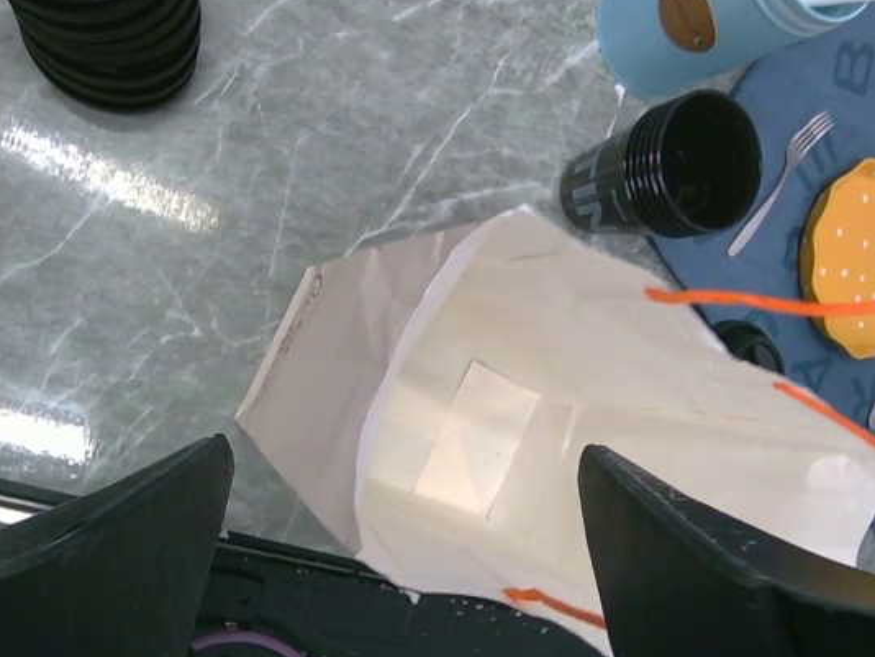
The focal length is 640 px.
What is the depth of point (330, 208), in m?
0.43
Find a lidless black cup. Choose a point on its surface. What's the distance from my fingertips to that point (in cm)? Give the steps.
Where the fingertips would meet: pixel (403, 454), depth ≈ 14.9 cm
Lidless black cup: pixel (680, 176), depth ≈ 46.2 cm
Ahead = object depth - fingertip depth = 46.2 - 14.9 = 31.3 cm
Right of the fingertips ≈ 18.8 cm
Down from the fingertips ≈ -16.4 cm
Total distance = √(ahead² + right² + down²) = √(31.3² + 18.8² + (-16.4)²) = 40.0 cm
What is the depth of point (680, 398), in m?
0.32
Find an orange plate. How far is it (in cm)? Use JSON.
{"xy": [874, 238], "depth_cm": 64.5}
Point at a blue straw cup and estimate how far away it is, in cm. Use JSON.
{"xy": [669, 33], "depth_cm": 45.2}
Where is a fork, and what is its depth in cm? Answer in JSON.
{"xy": [818, 126], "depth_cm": 60.3}
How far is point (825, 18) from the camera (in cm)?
39.0
